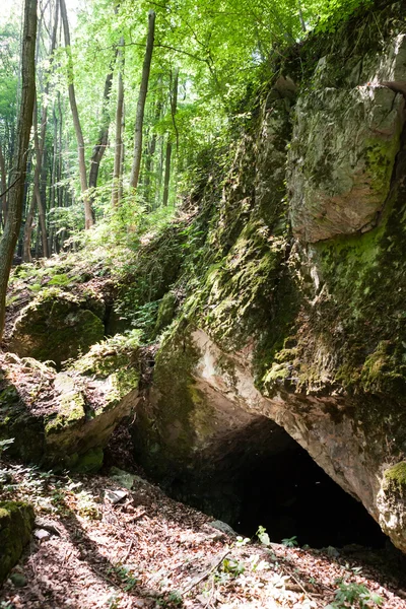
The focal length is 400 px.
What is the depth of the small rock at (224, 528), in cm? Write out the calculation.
Edges: (209, 522), (236, 536)
Physical span: about 39.9 cm
Span in pixels = sqrt((236 - 209)^2 + (536 - 522)^2) = 30 px
Distance from the camera = focal length * physical span / span in pixels = 400 * 39.9 / 30 = 532.0 cm
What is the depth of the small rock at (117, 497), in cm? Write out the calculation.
Edges: (104, 496), (127, 497)
Physical span: about 30.0 cm
Span in pixels = sqrt((127 - 104)^2 + (497 - 496)^2) = 23 px
Distance from the camera = focal length * physical span / span in pixels = 400 * 30.0 / 23 = 521.7 cm
